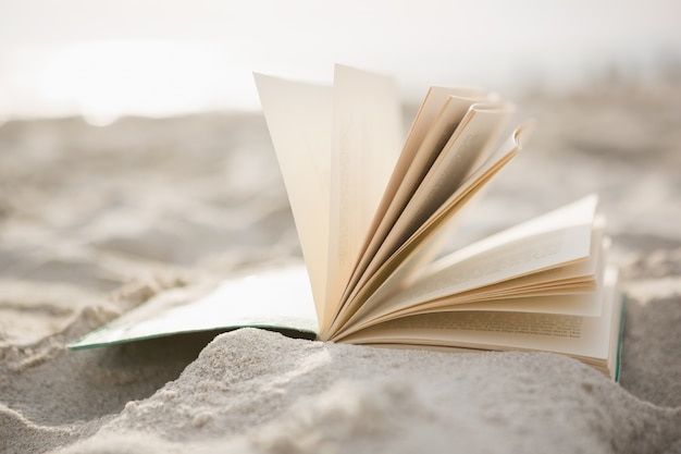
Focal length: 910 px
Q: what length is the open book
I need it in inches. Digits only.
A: 9.8
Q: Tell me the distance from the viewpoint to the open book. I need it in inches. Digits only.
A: 16.6
